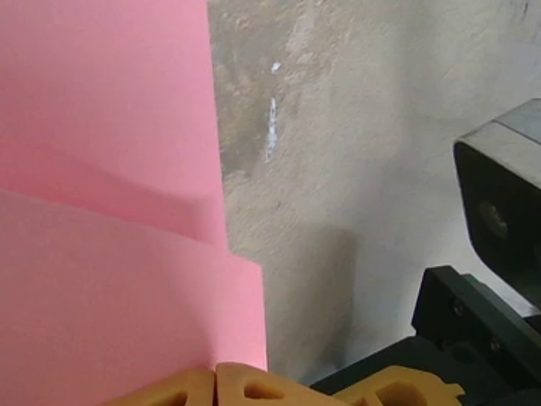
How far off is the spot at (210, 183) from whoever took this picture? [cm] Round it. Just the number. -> 10
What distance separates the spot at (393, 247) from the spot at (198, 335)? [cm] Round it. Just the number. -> 12
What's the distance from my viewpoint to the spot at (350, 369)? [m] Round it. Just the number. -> 0.16
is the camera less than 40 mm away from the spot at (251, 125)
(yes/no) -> no
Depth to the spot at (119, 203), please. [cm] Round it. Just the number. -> 8
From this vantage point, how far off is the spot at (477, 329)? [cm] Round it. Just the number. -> 17
